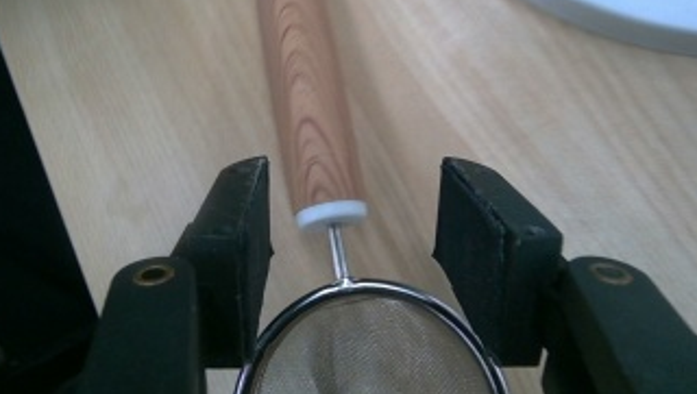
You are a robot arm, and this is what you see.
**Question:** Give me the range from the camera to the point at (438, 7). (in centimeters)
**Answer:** 15.8

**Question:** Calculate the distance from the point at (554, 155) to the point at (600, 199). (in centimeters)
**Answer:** 1.8

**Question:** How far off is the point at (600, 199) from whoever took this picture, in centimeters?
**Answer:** 14.0

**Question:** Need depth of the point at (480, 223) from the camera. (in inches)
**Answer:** 3.2

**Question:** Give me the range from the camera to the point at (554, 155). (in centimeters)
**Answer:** 14.4

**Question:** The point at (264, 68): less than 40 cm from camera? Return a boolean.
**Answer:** true

